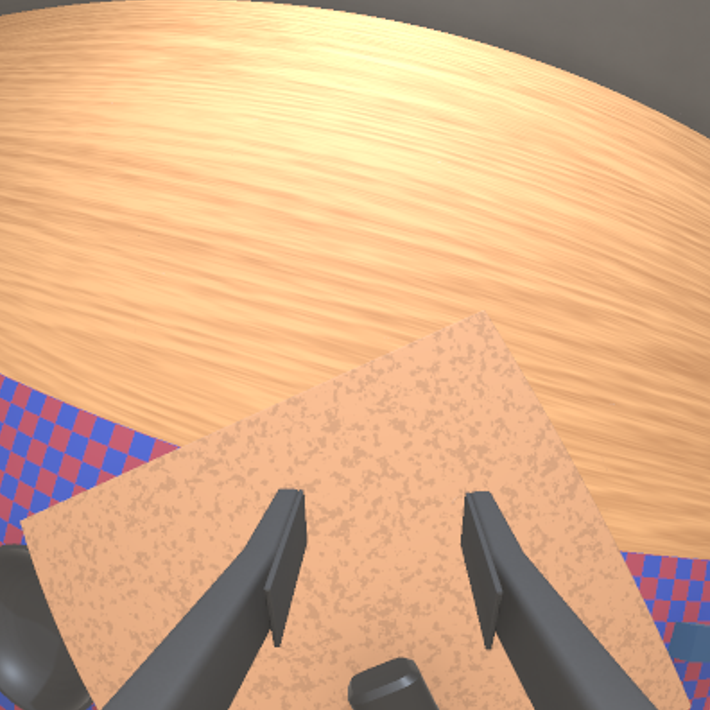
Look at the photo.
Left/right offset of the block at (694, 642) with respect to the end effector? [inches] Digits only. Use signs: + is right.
7.9
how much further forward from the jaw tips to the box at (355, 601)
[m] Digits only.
0.034
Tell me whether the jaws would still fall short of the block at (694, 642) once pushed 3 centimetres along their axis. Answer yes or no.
yes
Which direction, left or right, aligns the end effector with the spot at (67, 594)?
left
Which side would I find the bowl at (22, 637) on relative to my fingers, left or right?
left
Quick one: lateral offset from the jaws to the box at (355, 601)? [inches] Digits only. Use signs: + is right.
-0.5
